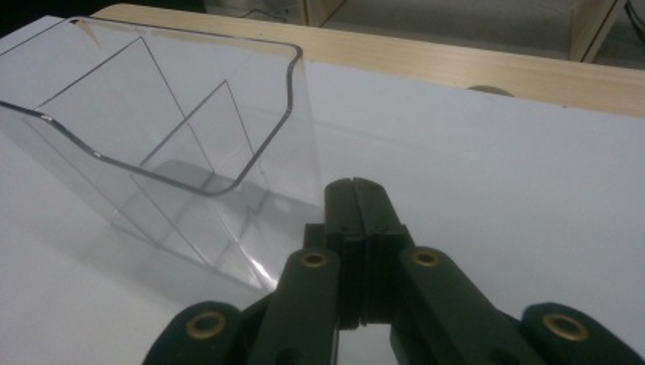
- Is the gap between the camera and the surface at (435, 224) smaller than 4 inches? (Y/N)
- N
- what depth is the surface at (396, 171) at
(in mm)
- ~208 millimetres
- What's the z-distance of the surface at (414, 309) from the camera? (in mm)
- ~63 millimetres
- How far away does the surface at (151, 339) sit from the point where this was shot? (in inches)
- ~6.2 inches
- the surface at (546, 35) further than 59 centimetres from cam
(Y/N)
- Y
